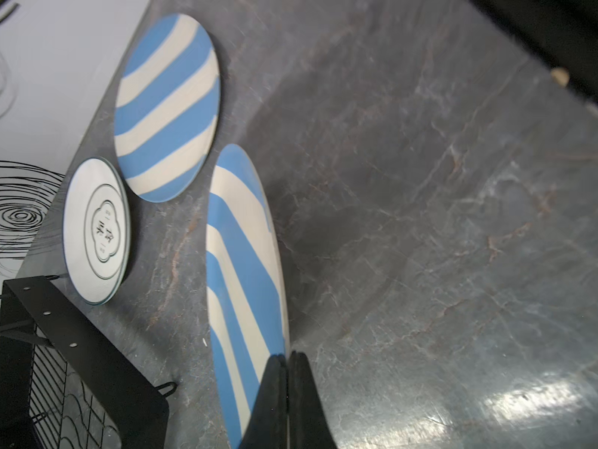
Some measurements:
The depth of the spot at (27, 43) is 0.318 m.
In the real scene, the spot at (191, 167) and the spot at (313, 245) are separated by 0.161 m, point to point.
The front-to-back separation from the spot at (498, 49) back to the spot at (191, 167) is 0.115 m.
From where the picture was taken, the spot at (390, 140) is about 0.184 m away.
